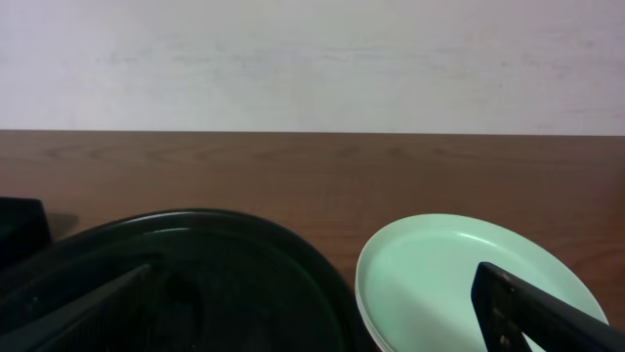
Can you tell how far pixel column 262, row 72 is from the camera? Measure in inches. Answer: 22.6 in.
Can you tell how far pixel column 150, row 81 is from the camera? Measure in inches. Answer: 23.4 in.
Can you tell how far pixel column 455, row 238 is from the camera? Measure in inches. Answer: 13.0 in.
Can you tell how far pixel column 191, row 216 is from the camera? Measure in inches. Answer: 14.7 in.
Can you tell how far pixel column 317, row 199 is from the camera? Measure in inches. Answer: 16.7 in.
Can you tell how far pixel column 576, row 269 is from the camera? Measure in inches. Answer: 12.2 in.
